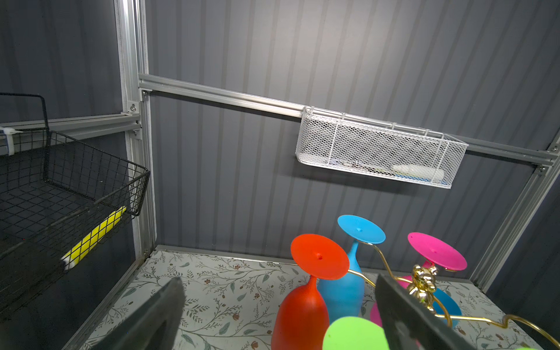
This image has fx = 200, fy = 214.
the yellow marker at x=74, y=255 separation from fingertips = 27.8cm
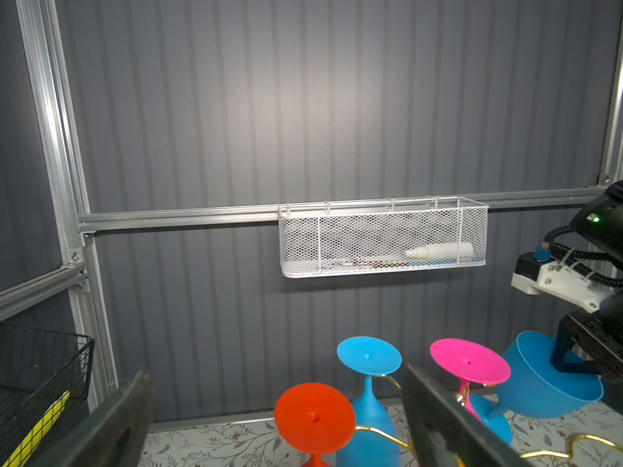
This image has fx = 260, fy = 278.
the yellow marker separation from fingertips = 34.9cm
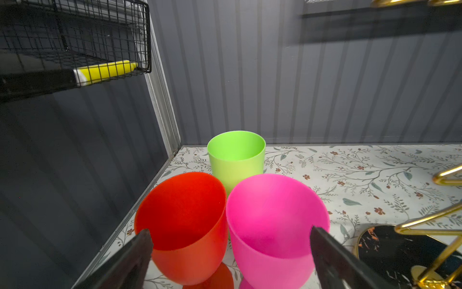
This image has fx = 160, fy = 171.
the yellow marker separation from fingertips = 20.6cm
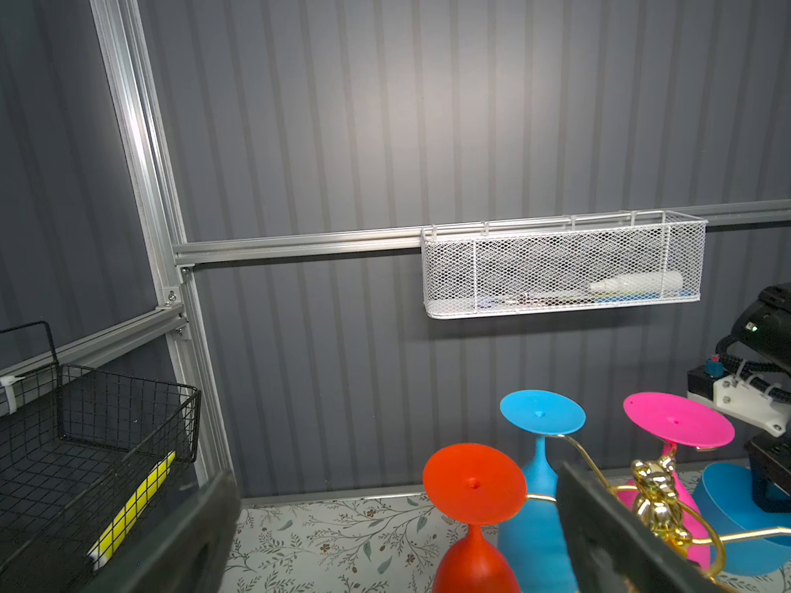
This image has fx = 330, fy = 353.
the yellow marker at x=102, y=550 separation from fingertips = 31.1cm
